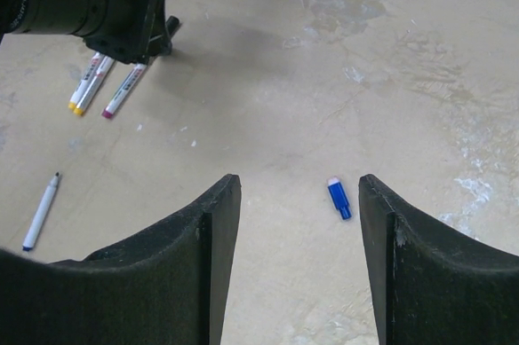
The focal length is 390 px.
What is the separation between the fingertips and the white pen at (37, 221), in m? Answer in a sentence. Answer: From the end effector fingertips to the white pen at (37, 221) it is 0.392 m.
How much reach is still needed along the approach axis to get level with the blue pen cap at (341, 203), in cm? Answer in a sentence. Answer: In the pointing direction, the distance still to close between the jaws and the blue pen cap at (341, 203) is 9.4 cm.
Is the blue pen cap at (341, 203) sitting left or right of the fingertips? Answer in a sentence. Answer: The blue pen cap at (341, 203) is positioned to the gripper's right.
